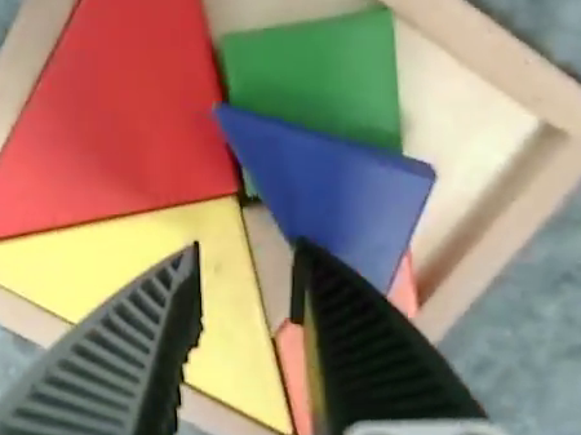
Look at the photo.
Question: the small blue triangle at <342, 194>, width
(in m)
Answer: 0.024 metres

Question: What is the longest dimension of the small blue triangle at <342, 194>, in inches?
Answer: 1.6 inches

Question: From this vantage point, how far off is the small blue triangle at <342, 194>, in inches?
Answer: 4.8 inches

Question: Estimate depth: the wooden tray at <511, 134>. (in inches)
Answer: 5.2 inches

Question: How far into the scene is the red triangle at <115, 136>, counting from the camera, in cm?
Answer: 12.7 centimetres

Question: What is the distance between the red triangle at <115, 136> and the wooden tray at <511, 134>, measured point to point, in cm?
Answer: 8.9 centimetres

